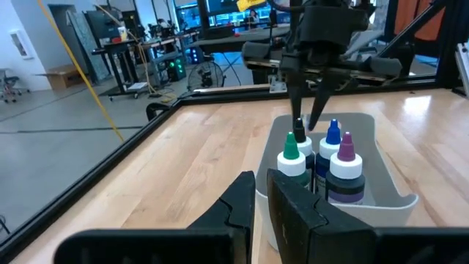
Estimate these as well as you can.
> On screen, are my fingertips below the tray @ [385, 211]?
no
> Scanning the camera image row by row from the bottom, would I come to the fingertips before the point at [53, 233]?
no
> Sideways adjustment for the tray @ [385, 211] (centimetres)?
right by 11.0
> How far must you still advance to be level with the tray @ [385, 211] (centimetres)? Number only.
6.1
